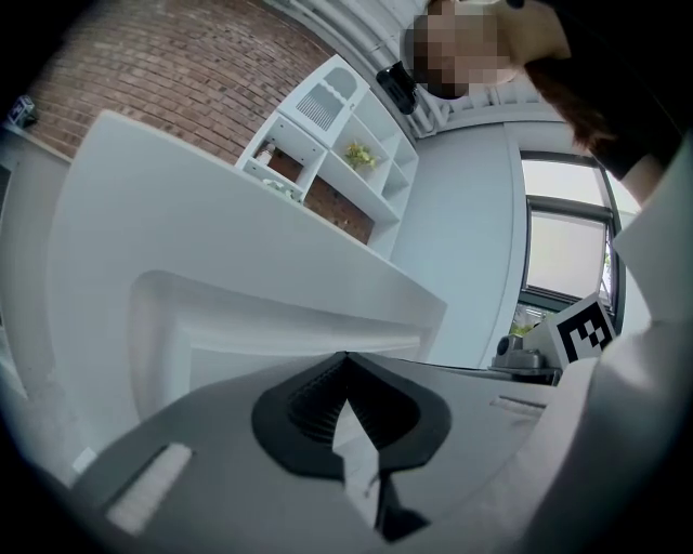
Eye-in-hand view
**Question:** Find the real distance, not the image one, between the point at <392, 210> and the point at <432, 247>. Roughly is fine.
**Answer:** Roughly 18 in in a straight line.

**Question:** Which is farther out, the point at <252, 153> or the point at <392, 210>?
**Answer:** The farther one is the point at <392, 210>.

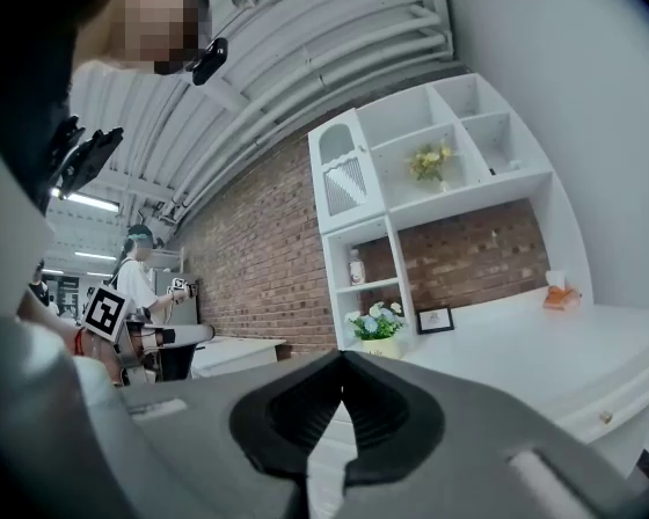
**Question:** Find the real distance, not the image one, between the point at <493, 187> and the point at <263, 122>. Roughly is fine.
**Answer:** Roughly 68 in in a straight line.

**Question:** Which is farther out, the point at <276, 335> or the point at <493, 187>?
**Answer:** The farther one is the point at <276, 335>.

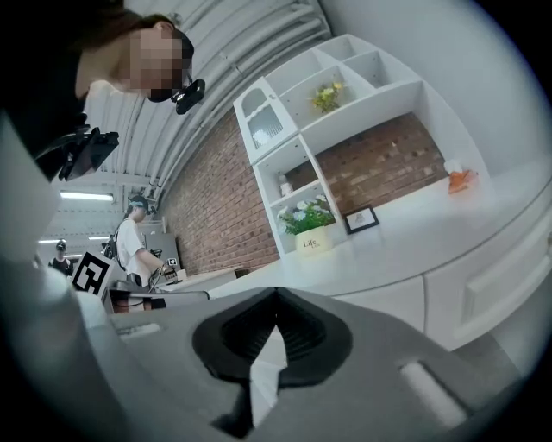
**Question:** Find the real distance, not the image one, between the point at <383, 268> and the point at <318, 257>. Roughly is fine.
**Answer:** Roughly 8 in in a straight line.

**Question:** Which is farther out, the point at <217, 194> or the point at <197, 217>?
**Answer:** The farther one is the point at <197, 217>.

